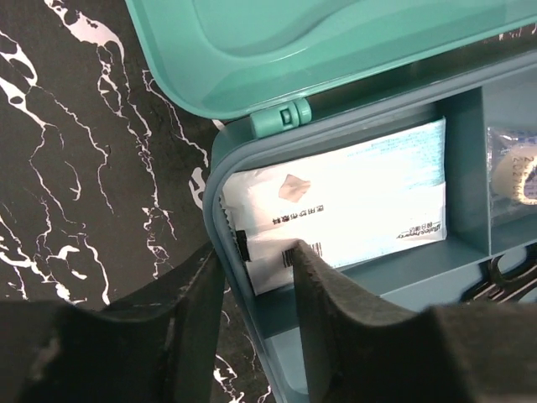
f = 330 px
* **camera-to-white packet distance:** 0.140 m
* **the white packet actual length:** 0.094 m
